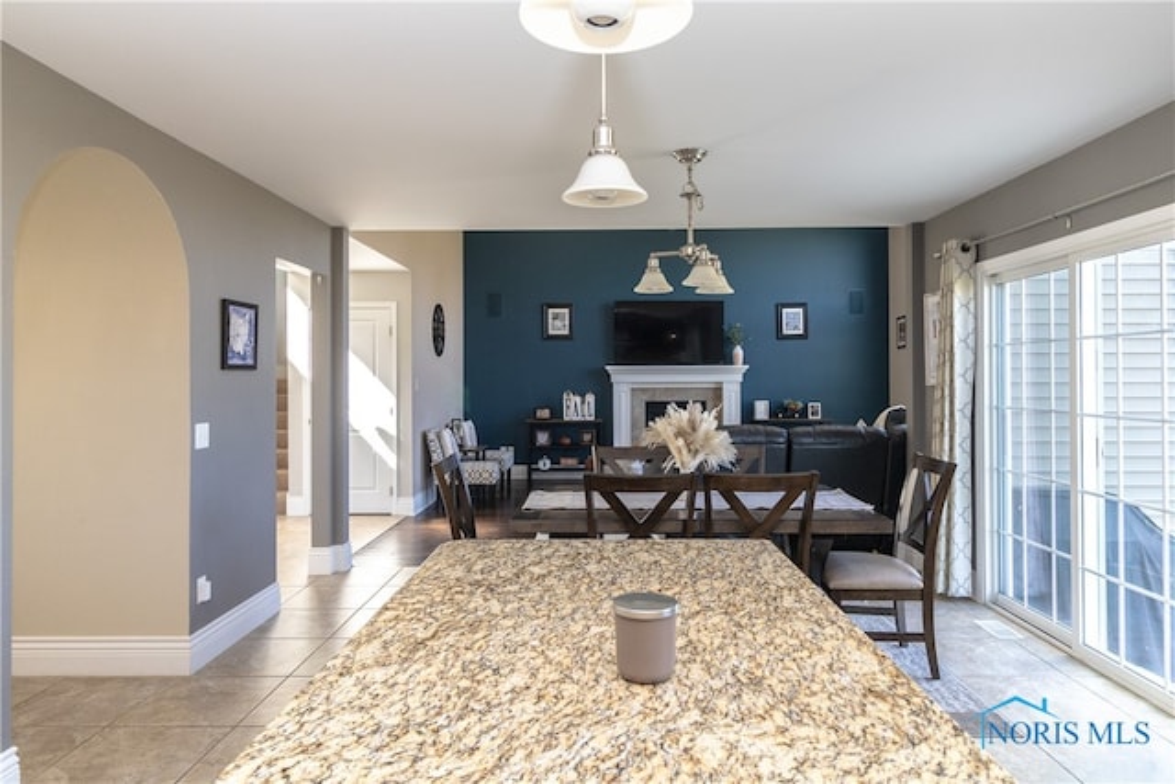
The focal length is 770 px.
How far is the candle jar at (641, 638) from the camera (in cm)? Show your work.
Edges: (645, 591), (645, 685)
Actual size ≈ 12.0 cm
Apparent size = 685 - 591 = 94 px
Distance from the camera = focal length · actual size / apparent size = 770 · 12.0 / 94 = 98.3 cm
